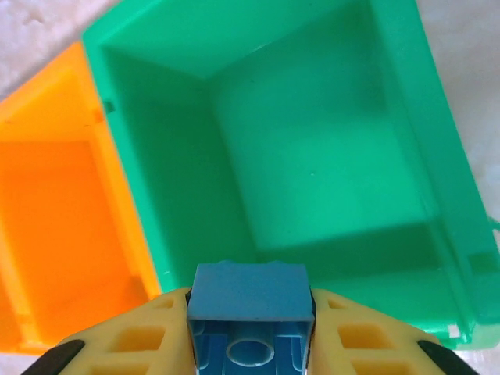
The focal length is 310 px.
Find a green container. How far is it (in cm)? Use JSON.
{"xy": [283, 129], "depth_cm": 17.8}
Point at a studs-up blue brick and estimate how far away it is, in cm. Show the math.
Location: (251, 312)
Edge pixels: (188, 318), (314, 318)
Size in pixels = 314 - 188 = 126 px
True size: about 3.2 cm
Distance = focal length * true size / size in pixels = 310 * 3.2 / 126 = 7.9 cm
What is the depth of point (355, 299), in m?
0.163
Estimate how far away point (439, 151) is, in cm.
8.3
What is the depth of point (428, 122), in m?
0.083
